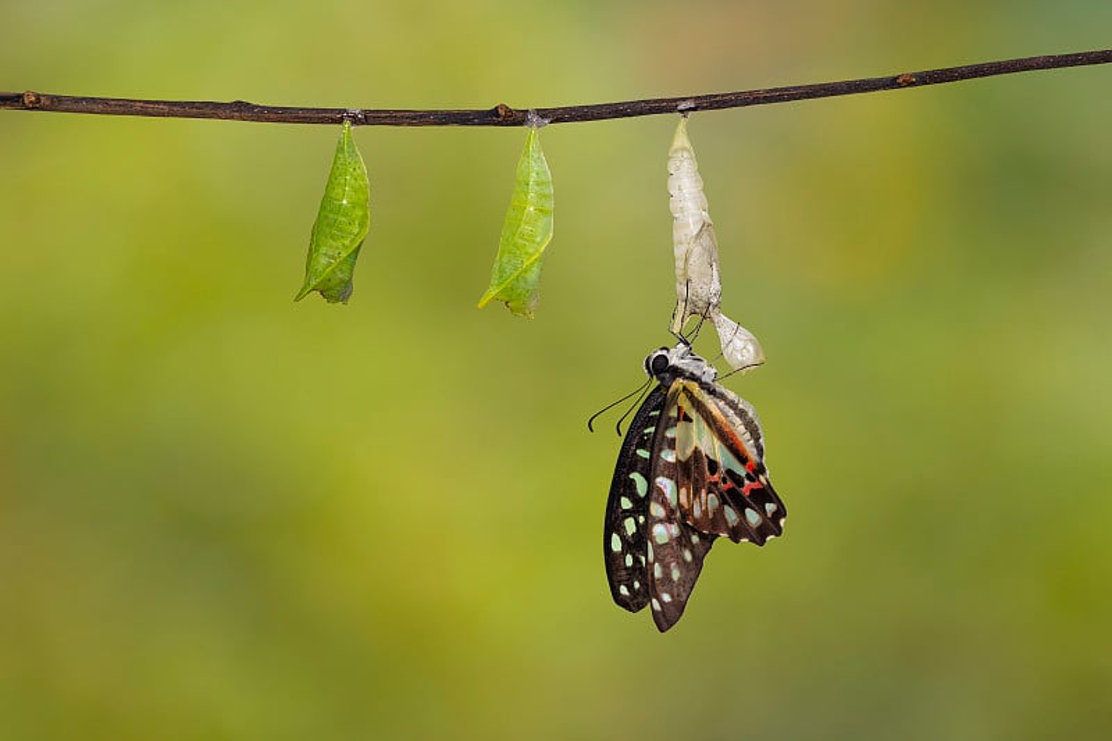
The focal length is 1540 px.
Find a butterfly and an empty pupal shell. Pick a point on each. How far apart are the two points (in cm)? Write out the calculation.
Butterfly: at (684, 485), depth ≈ 23.9 cm
Empty pupal shell: at (691, 235), depth ≈ 22.1 cm
Gap across the image ≈ 3.7 cm
Depth gap = 23.9 - 22.1 = 1.8 cm
Total distance = √(gap across the image² + depth gap²) = √(3.7² + 1.8²) = 4.1 cm
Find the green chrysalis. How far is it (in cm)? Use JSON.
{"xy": [524, 232], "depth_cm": 21.3}
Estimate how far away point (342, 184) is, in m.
0.209
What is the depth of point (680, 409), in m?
0.240
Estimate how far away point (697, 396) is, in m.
0.238
